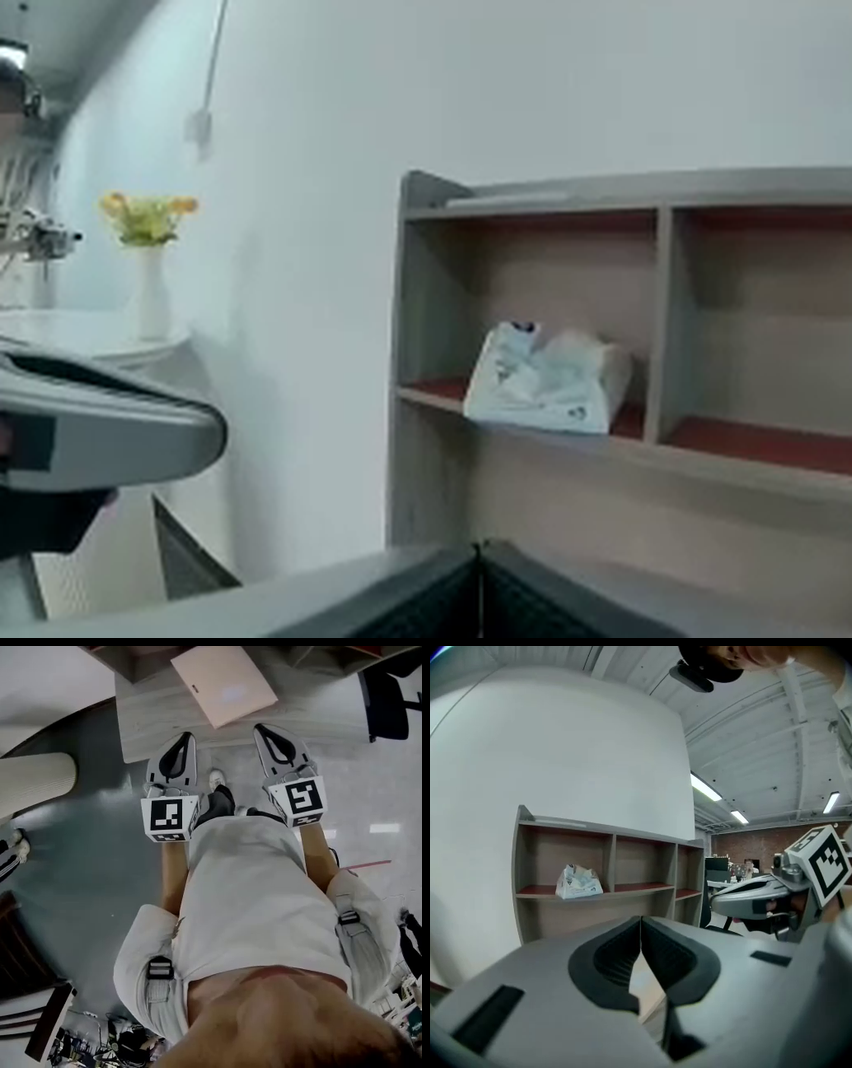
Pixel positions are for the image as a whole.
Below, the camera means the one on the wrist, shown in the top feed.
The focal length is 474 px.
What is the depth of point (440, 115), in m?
0.70
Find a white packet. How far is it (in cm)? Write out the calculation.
Pixel: (544, 376)
Edge pixels: (475, 370), (625, 390)
Apparent span = √((625 - 475)² + (390 - 370)²) = 151 px
Physical span ≈ 14.3 cm
Distance = focal length · physical span / apparent span = 474 · 14.3 / 151 = 44.9 cm
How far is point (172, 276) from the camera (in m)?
1.34
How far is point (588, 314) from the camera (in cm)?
56.5
